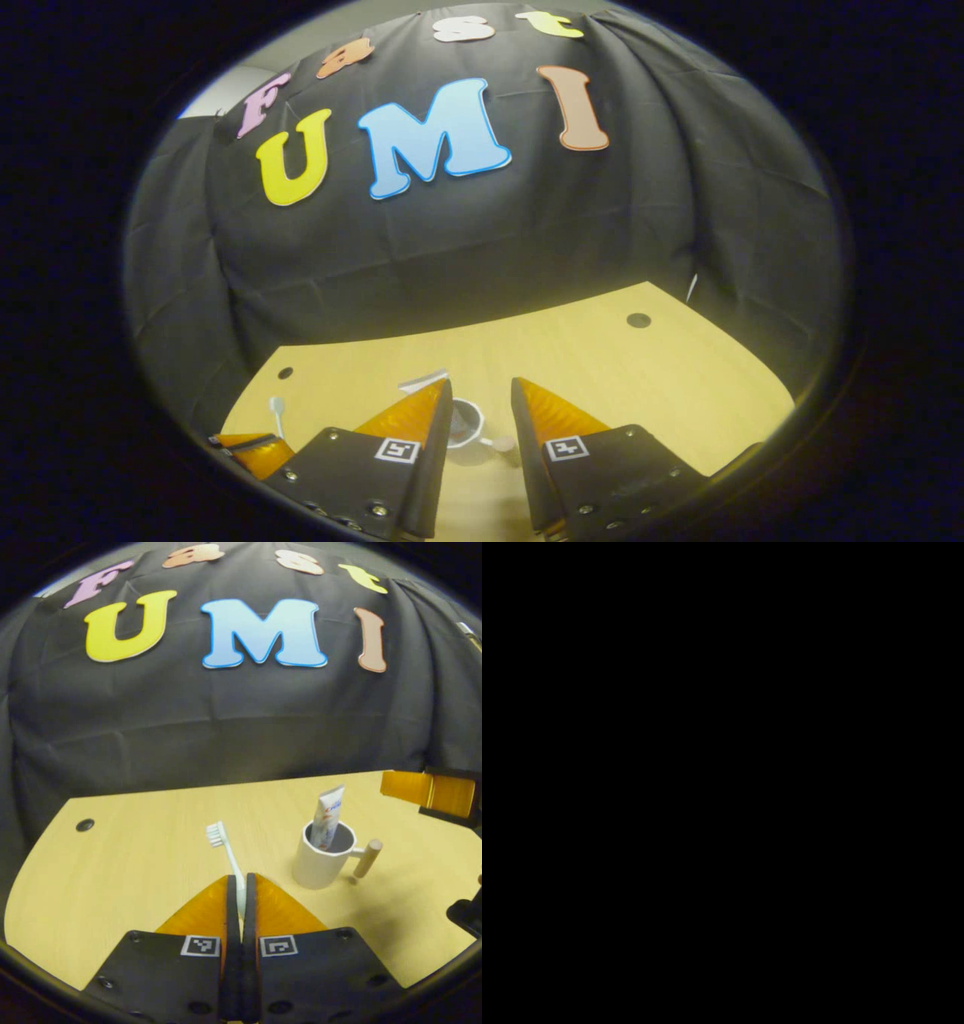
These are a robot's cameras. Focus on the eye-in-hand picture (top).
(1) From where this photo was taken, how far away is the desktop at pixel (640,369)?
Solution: 311 mm
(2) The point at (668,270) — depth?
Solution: 595 mm
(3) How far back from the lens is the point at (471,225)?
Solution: 552 mm
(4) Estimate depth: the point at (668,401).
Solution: 229 mm
